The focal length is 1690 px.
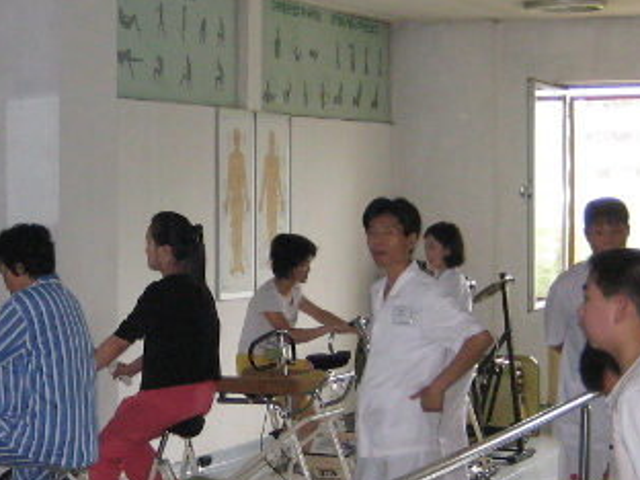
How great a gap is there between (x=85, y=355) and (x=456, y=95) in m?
7.64

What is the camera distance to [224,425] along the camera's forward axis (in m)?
10.6

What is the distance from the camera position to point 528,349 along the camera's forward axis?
13.0 metres

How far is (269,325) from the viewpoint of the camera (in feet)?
28.2

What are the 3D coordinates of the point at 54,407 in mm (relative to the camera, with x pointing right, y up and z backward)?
(-913, -574, -5740)

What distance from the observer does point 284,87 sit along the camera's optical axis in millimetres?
11345

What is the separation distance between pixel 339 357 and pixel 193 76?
8.96 feet

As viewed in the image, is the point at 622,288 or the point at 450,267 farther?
the point at 450,267

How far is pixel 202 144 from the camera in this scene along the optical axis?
400 inches

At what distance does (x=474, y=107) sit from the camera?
13.1m

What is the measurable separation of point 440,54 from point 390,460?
24.9ft

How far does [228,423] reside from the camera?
34.8ft

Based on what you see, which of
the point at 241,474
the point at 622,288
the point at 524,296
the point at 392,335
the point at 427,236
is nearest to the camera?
the point at 622,288

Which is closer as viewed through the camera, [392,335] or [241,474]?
[392,335]

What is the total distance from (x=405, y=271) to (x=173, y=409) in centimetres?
116

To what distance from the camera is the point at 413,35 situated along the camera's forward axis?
43.4 ft

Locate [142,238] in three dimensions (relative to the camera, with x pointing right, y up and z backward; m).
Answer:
(-1.00, 0.01, -9.55)

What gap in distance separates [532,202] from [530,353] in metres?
1.15

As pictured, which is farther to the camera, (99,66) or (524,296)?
(524,296)

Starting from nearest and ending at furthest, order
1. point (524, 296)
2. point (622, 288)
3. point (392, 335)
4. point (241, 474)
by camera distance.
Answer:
point (622, 288)
point (392, 335)
point (241, 474)
point (524, 296)

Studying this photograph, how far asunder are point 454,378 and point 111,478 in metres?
1.51

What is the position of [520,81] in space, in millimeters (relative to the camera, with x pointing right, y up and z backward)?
(1492, 1189, -13088)

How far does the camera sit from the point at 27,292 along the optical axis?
227 inches
